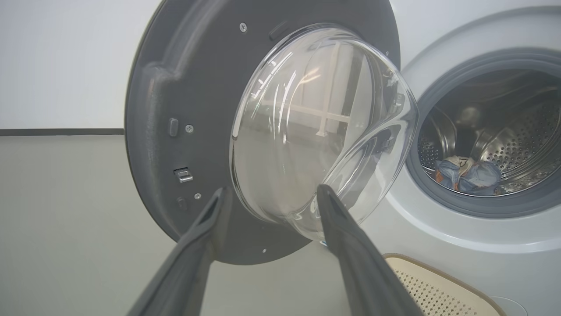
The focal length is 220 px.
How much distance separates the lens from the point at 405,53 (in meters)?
0.416

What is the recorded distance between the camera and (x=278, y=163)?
0.258m

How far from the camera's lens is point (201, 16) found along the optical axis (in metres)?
0.167

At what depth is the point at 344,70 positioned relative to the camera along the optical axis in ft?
0.835

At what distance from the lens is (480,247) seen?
0.465 metres

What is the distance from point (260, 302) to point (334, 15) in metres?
0.633

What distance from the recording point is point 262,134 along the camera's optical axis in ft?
0.797

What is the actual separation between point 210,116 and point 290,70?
0.321 ft

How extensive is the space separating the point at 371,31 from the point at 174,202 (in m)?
0.333

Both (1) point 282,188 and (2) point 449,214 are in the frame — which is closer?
(1) point 282,188

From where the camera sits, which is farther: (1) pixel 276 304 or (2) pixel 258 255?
(1) pixel 276 304

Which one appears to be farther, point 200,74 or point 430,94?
point 430,94

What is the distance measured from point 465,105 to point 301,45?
0.704 metres

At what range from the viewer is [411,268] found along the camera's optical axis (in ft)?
1.774

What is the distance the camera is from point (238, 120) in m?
0.228

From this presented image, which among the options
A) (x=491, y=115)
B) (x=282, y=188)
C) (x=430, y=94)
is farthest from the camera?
(x=491, y=115)

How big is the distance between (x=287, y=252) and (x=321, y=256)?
347mm

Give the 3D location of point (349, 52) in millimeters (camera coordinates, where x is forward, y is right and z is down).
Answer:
(247, 80, -117)

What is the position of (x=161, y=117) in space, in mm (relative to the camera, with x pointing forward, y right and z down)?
(178, -100, -30)

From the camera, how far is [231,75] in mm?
202

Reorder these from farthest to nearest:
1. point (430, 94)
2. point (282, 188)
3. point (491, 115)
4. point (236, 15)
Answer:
point (491, 115) > point (430, 94) > point (282, 188) > point (236, 15)

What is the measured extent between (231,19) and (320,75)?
111mm

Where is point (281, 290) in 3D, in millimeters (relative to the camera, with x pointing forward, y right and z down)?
(582, 3, 374)
